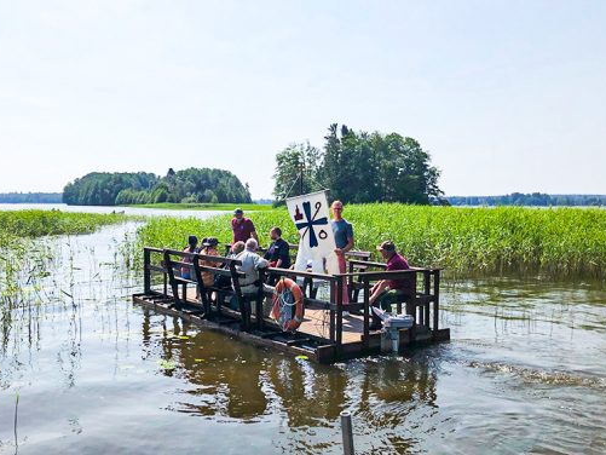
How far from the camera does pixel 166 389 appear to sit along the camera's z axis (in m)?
8.55

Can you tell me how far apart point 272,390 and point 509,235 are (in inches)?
606

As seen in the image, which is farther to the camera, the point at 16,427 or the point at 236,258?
the point at 236,258

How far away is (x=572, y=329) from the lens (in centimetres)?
1242

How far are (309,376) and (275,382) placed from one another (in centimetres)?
56

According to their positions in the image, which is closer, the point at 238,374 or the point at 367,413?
the point at 367,413

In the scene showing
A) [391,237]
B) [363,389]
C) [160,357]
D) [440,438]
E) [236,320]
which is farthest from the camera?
[391,237]

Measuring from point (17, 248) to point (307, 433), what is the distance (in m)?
11.9

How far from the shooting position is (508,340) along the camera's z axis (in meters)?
11.4

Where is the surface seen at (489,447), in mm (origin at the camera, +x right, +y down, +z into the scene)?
(2122, 2505, 6669)

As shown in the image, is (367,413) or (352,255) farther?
(352,255)

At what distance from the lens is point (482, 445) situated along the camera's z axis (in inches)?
264

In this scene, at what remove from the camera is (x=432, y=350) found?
34.5 feet

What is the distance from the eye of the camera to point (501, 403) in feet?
26.3

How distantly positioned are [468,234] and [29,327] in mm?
15057

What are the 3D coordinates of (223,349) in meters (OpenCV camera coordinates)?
(-1.48, 2.25, 10.64)

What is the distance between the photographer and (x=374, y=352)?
9.97m

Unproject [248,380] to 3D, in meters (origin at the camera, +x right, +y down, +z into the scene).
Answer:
(-0.84, 2.35, 8.86)

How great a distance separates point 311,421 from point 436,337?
4.40m

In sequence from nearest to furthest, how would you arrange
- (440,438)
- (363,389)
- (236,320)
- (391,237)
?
(440,438)
(363,389)
(236,320)
(391,237)

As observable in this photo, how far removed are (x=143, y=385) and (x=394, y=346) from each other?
13.7ft

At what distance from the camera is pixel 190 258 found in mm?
13232

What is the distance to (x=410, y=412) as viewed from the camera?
25.1 ft
